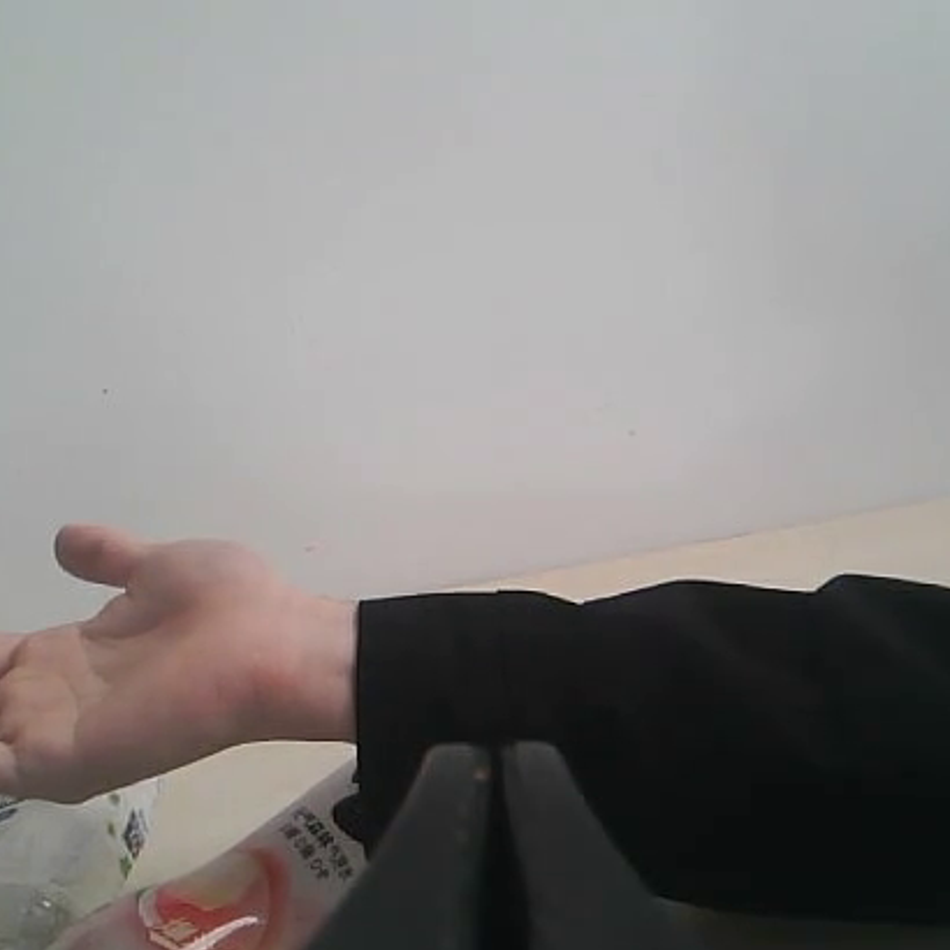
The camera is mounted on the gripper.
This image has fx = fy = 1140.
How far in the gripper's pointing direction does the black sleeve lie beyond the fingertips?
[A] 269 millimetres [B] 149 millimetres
B
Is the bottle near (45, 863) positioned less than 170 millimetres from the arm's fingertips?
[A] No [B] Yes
A
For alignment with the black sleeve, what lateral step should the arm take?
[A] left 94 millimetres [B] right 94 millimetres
B
